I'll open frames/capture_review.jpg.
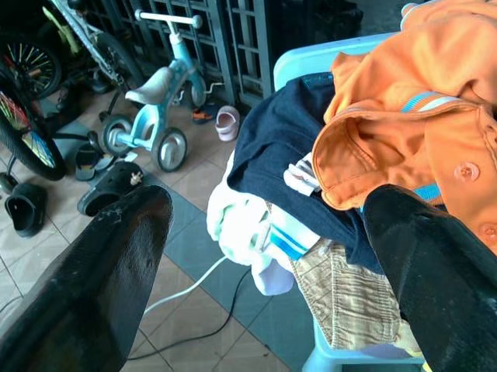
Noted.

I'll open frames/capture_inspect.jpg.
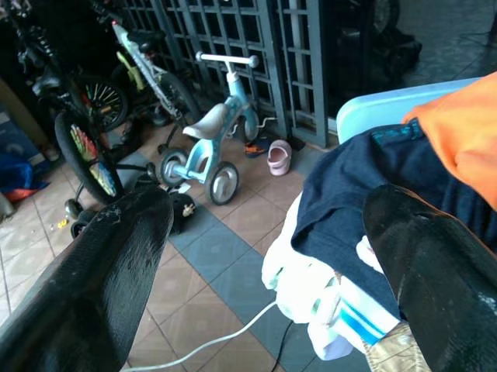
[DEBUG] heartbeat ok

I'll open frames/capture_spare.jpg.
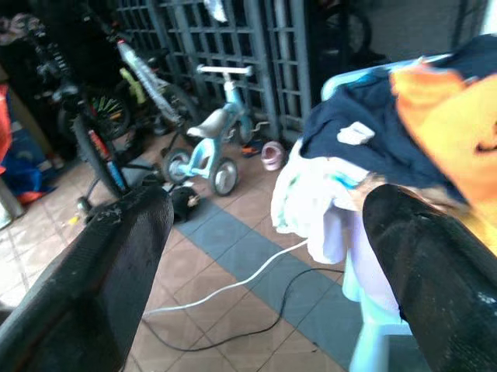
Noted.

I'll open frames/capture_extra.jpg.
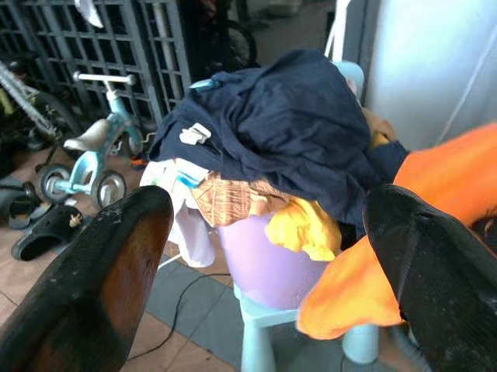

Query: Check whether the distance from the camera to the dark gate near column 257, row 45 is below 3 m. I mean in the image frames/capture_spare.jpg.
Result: Yes
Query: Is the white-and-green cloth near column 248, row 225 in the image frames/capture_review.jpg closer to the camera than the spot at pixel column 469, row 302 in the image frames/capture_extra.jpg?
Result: No
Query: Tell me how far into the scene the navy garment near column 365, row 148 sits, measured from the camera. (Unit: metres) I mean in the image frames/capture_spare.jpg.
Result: 0.391 m
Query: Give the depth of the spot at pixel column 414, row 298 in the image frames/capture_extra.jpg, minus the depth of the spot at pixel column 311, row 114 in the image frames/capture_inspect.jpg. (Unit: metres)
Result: -1.144 m
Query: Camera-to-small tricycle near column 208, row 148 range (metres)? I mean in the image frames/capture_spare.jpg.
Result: 1.377 m
